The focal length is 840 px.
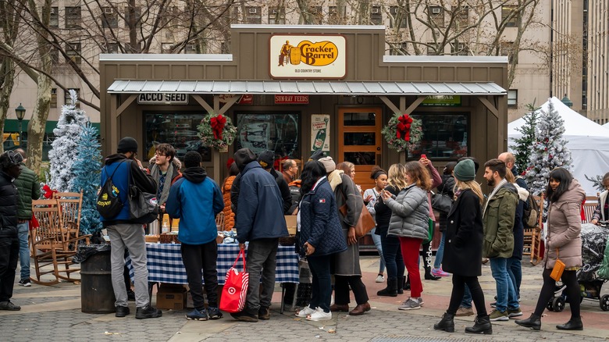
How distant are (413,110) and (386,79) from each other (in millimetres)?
991

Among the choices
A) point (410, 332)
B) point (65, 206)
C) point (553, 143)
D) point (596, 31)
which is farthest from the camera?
point (596, 31)

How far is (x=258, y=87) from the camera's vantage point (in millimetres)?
18172

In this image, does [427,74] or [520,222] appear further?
[427,74]

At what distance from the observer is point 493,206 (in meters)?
8.92

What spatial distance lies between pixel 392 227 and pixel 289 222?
1.29 meters

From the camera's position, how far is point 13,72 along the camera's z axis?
96.2ft

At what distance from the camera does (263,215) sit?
8953 mm

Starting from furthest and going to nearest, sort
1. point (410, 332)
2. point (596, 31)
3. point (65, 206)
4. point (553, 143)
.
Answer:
point (596, 31)
point (553, 143)
point (65, 206)
point (410, 332)

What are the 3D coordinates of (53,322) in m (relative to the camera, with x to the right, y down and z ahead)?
(-2.74, 1.65, 9.14)

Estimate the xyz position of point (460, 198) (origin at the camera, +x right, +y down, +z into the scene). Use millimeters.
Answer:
(1619, 288, 8711)

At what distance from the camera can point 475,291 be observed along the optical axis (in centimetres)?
856

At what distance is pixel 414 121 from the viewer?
60.8 feet

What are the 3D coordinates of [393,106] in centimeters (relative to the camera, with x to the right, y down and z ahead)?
(194, -141, 1833)

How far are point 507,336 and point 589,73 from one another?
74114 millimetres

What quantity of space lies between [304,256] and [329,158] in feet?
3.81

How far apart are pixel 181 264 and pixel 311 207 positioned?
1.66m

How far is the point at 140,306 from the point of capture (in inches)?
364

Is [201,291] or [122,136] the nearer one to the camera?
[201,291]

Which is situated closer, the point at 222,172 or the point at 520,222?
the point at 520,222

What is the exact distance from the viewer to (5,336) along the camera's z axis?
8.41 metres

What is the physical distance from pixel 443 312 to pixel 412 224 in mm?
1089

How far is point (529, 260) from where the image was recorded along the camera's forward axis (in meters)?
15.5
